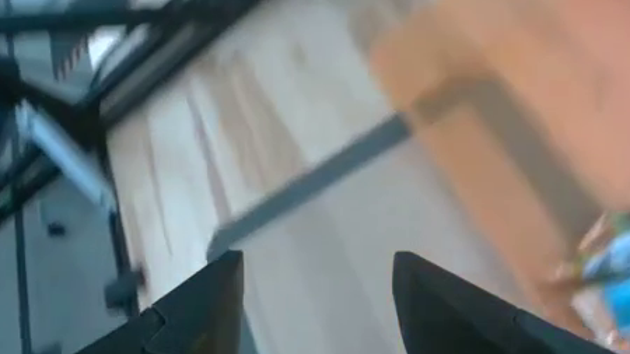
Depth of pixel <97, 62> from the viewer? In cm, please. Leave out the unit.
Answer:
58.5
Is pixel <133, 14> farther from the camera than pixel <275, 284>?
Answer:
yes
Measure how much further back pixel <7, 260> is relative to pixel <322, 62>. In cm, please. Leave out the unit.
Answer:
15.7
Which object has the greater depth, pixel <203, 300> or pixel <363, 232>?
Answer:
pixel <363, 232>
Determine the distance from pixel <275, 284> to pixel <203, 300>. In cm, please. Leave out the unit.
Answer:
31.8
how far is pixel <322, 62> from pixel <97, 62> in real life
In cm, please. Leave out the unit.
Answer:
33.7
